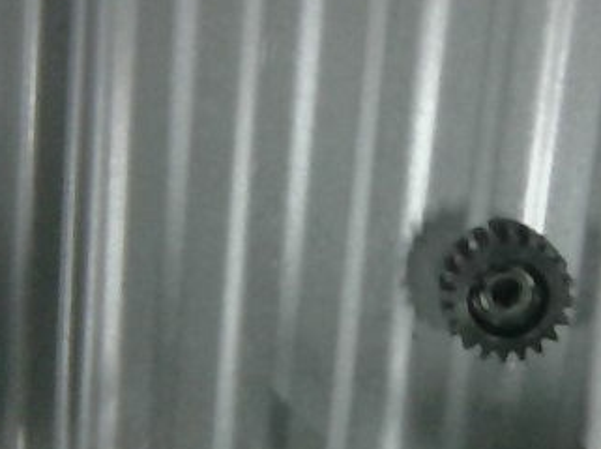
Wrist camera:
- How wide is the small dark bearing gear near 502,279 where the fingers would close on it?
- About 2.1 centimetres.
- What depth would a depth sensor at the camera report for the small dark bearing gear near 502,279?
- It's roughly 14.0 centimetres from the lens.
